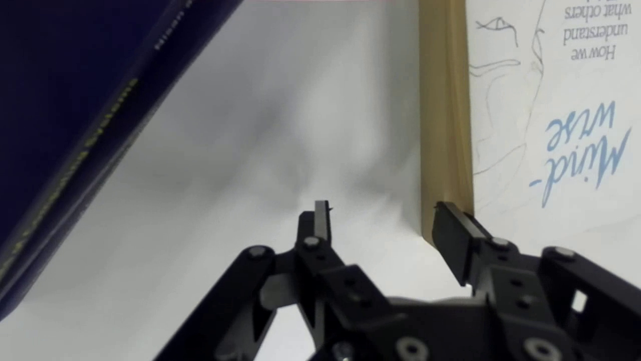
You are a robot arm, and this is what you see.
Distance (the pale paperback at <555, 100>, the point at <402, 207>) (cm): 9.9
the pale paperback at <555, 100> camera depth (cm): 18.3
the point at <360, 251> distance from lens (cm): 19.9
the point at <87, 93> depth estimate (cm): 10.2
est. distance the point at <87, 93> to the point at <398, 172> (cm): 14.5
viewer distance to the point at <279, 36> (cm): 15.9
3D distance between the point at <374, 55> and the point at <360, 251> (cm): 10.7
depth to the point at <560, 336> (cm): 7.3
